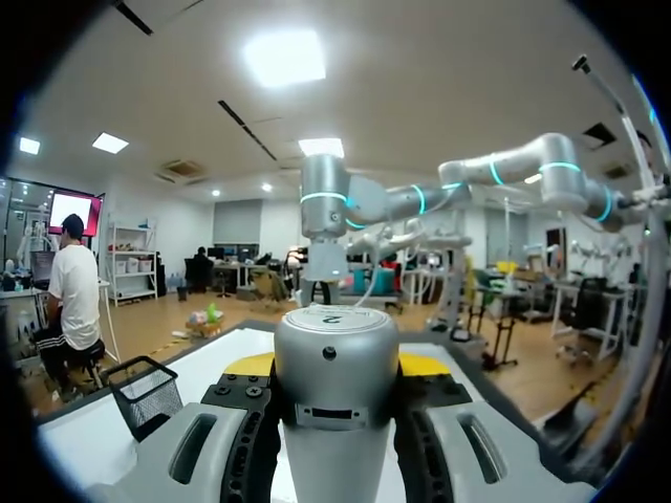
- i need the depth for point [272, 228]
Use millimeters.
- 5121 mm
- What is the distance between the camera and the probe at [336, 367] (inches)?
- 2.7 in
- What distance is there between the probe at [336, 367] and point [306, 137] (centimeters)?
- 322.8 cm
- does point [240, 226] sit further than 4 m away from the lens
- Yep
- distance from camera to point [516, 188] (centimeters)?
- 333.0 cm
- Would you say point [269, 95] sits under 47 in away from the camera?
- Nope
